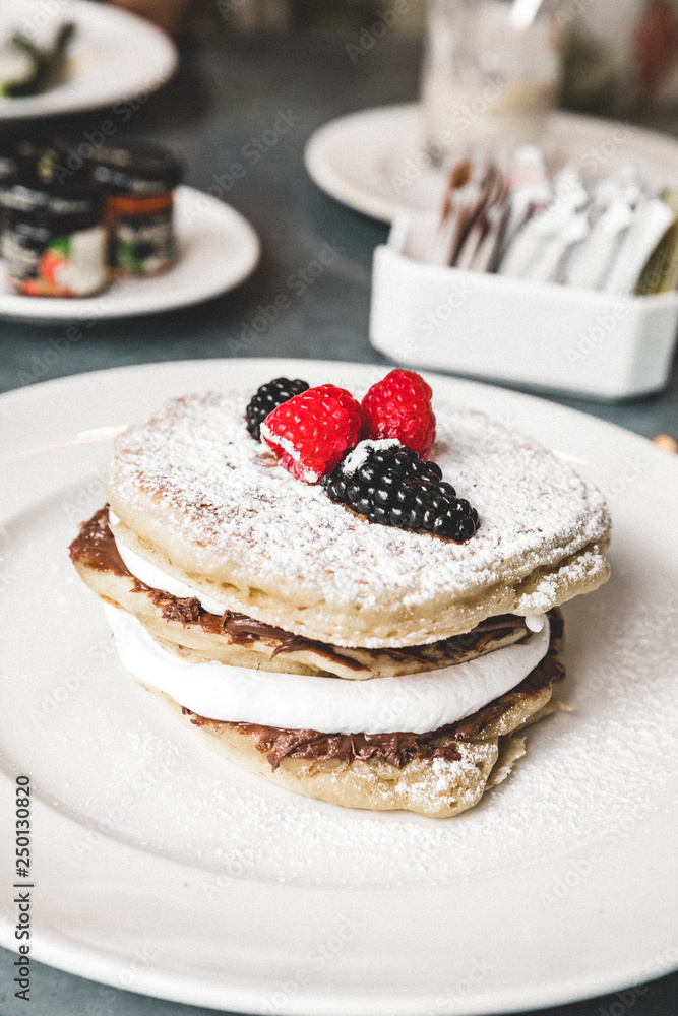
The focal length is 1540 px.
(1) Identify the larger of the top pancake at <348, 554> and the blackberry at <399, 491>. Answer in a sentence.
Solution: The top pancake is bigger.
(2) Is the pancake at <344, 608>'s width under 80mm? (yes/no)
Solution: no
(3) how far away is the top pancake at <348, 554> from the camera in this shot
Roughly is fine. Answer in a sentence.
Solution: The camera is 331mm from the top pancake at <348, 554>.
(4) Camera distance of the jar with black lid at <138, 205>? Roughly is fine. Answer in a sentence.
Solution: It's about 545mm away.
